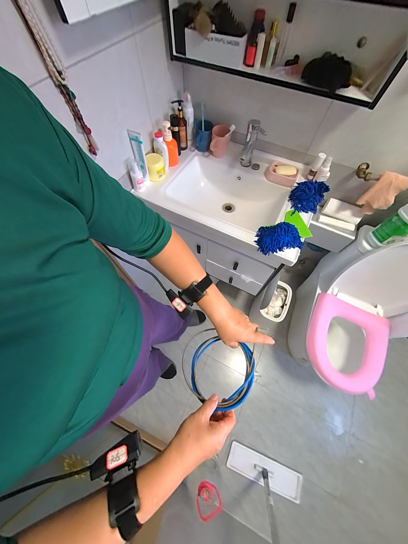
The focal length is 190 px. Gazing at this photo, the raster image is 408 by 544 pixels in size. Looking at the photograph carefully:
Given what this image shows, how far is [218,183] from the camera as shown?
0.990 metres

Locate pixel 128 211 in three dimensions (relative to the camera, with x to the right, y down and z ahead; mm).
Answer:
(-116, -92, 290)

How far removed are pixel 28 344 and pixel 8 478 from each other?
0.107 metres

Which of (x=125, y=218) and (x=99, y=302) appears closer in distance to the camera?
(x=99, y=302)

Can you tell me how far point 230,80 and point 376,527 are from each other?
2018 mm

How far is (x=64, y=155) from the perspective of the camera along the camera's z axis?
185 mm

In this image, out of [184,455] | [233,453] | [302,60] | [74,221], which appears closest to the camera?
[74,221]

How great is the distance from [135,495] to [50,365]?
0.226m

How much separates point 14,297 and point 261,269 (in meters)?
0.794

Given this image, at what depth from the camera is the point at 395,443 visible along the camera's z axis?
103.9cm

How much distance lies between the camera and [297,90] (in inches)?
22.78

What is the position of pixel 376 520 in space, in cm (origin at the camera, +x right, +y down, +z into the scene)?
(81.5, 117.6, 90.0)

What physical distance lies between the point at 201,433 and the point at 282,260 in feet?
1.817

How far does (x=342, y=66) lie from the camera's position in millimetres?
497

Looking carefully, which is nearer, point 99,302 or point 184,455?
point 99,302

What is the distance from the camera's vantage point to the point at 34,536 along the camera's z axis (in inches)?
8.66

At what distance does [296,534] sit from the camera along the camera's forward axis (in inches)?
35.75

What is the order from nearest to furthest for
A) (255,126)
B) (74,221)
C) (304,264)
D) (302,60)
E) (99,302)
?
(74,221) < (99,302) < (302,60) < (255,126) < (304,264)

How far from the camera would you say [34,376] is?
0.166 meters

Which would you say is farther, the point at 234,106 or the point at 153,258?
the point at 234,106

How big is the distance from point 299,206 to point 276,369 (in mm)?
995

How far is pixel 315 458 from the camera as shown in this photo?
40.49 inches

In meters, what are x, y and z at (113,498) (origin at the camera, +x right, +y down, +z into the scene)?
(-0.117, 0.291, 0.244)
